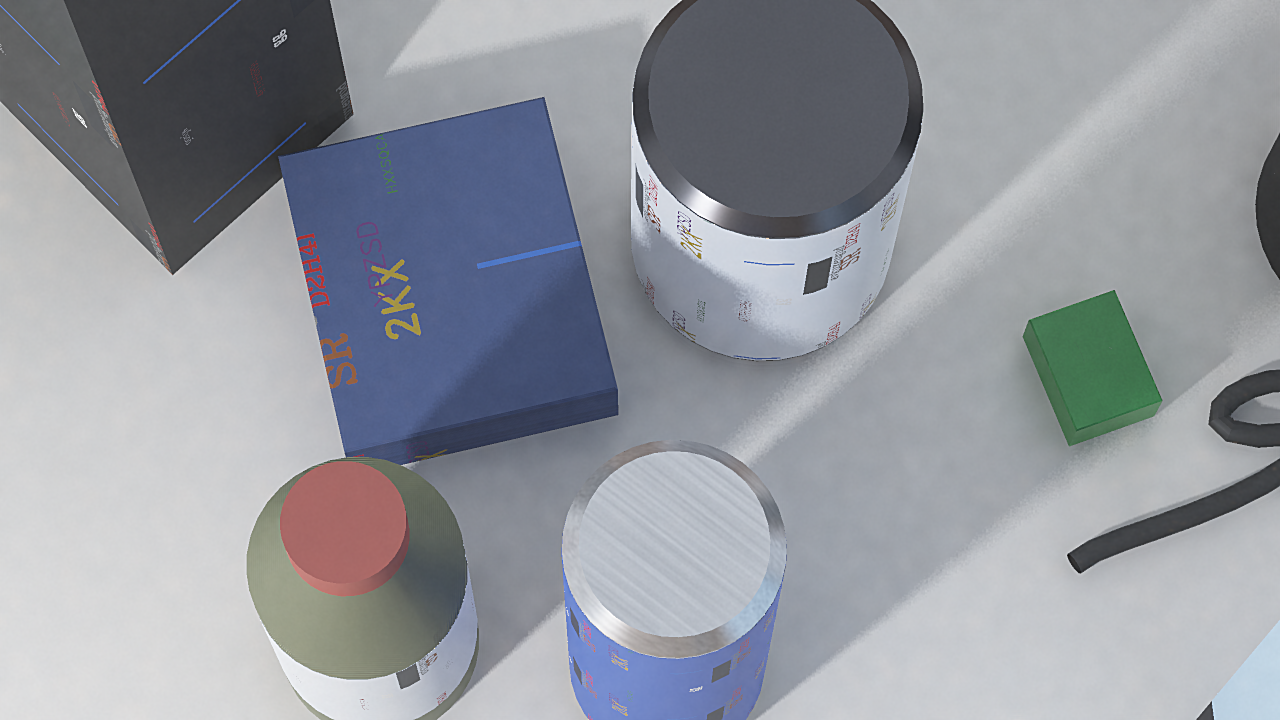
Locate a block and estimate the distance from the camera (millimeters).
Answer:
(1092, 368), 906 millimeters

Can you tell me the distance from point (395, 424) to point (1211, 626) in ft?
0.76

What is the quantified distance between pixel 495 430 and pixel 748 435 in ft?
0.23

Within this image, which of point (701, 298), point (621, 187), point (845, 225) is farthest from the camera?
point (621, 187)

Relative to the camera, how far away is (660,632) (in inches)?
29.98

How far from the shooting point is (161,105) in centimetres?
83.3

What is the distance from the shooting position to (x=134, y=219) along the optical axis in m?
0.91

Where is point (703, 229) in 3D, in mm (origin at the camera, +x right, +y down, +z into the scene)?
(16, -33, 830)

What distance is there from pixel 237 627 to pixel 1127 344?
0.26 m

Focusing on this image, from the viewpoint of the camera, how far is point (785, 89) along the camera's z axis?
2.720 feet

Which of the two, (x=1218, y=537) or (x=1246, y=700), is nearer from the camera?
(x=1246, y=700)

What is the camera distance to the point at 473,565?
2.966 ft

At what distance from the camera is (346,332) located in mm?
898

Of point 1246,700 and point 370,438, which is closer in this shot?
point 1246,700

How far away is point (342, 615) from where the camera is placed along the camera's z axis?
79.3 centimetres

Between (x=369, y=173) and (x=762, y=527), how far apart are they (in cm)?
19.9

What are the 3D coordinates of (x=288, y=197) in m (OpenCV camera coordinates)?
(-0.098, -0.045, 0.910)

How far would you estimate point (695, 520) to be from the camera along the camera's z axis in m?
0.77
